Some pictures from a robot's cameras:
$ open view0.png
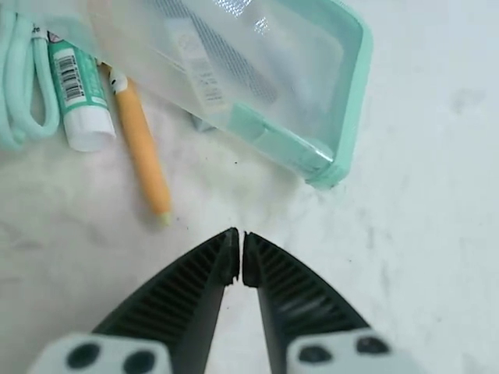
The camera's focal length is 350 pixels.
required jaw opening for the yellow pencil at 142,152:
12 millimeters
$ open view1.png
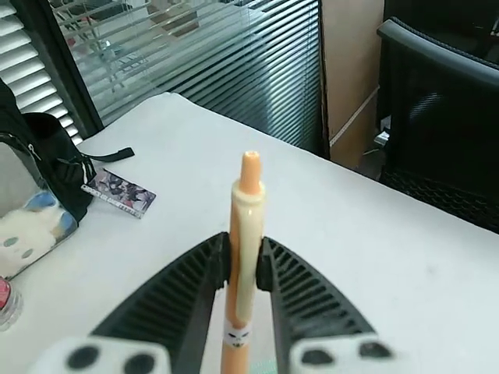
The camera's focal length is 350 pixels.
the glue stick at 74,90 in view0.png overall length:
47 millimeters
